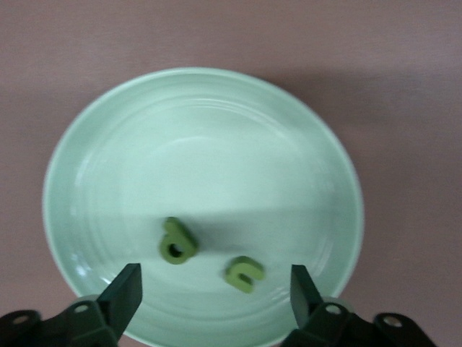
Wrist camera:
(1) You're looking through the wrist camera. How would you move to aim straight at the green plate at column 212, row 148?
Solution: Left: 0.3 centimetres and up: 7.9 centimetres.
(2) how far do I still have to push forward to be even with the green plate
Solution: Around 2.6 centimetres.
